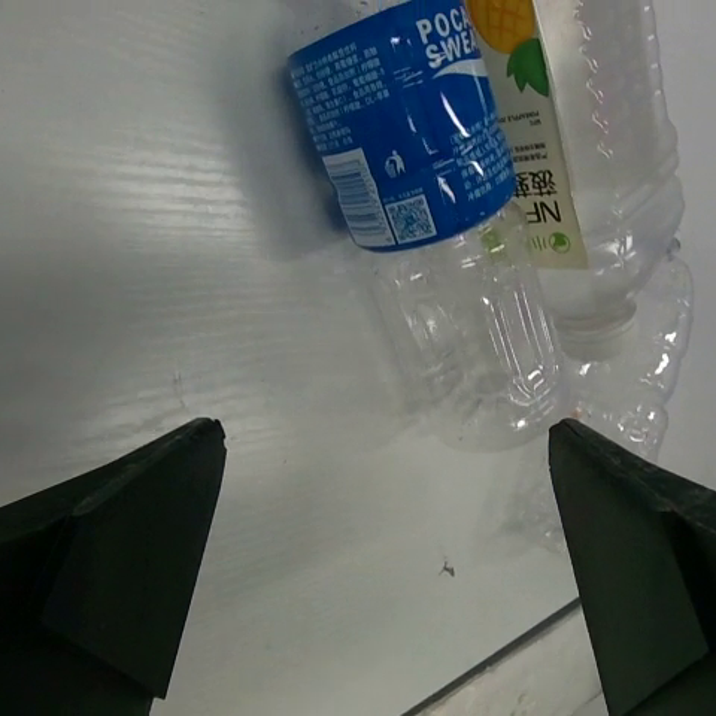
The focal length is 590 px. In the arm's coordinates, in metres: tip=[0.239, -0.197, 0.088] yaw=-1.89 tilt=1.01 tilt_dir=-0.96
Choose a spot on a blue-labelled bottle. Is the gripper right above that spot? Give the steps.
Blue-labelled bottle: at (394, 93)
Spot straight below the gripper: (238, 389)
Offset right in the image ≈ 0.026 m
Offset up in the image ≈ 0.093 m
Image right, in the arm's axes = (cos(yaw), sin(yaw)) = (cos(-1.89), sin(-1.89)) = (-0.314, -0.949)
Image up, in the arm's axes = (-sin(yaw), cos(yaw)) = (0.949, -0.314)
Move = offset right · image right + offset up · image up = 0.026 · (-0.314, -0.949) + 0.093 · (0.949, -0.314) = (0.080, -0.054) m
Goal = tip + move = (0.239, -0.197) + (0.080, -0.054) = (0.319, -0.251) m
Length of the move = √(0.080² + (-0.054)²) = 0.097 m
Lined up (within 0.02 m)? 0.097 ≥ 0.02, so no
